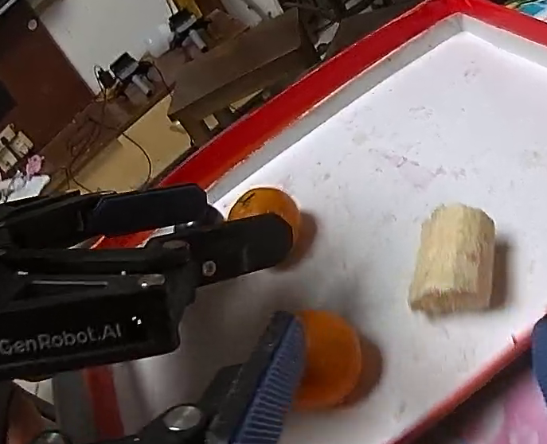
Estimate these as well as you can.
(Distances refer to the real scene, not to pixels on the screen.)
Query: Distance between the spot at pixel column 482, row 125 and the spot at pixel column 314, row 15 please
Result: Just about 4.3 feet.
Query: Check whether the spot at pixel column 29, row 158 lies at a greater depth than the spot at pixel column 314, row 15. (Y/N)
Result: Y.
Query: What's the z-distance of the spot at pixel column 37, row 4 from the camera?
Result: 5.5 feet from the camera.
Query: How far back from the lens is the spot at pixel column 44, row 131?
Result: Depth: 6.4 feet.
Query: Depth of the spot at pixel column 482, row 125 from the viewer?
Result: That's 0.8 feet.
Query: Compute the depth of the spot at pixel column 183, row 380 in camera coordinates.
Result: 0.8 feet, roughly.
